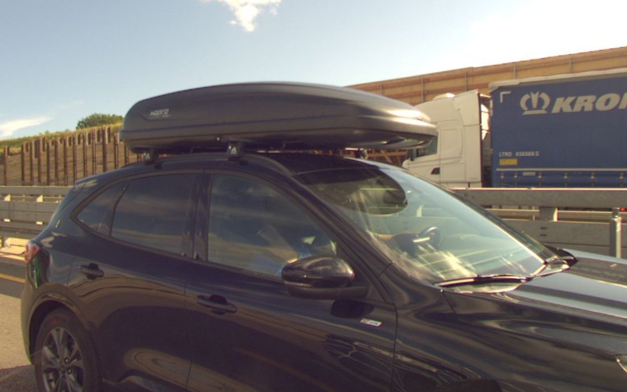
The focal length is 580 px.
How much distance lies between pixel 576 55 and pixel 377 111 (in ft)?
25.0

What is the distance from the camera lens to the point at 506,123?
16145mm

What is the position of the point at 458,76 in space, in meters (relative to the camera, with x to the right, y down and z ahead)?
(5.50, -4.47, 22.63)

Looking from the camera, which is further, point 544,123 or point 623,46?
point 623,46

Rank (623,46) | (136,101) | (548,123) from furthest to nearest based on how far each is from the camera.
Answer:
(623,46) → (548,123) → (136,101)

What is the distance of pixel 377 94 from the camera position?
24711 mm

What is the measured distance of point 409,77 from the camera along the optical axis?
23912 millimetres

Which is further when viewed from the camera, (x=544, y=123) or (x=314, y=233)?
(x=544, y=123)

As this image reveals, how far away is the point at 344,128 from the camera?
2.93 metres

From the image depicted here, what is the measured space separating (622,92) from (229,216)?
545 inches

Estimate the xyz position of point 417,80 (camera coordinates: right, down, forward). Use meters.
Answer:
(4.11, -4.51, 23.56)

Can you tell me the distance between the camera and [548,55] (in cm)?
2073

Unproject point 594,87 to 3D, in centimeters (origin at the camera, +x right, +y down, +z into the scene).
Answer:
(678, -257, 1469)

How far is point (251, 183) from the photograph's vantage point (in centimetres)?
267

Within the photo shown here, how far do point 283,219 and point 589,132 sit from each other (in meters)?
13.2

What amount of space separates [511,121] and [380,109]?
29.8 ft

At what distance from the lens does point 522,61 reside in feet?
69.8

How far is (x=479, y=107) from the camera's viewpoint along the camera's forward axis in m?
16.5

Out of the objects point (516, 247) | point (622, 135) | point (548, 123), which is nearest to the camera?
point (516, 247)

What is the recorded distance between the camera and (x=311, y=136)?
2.95 meters

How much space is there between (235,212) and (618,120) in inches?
543

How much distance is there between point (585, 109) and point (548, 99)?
0.88m

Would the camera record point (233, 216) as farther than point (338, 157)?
No
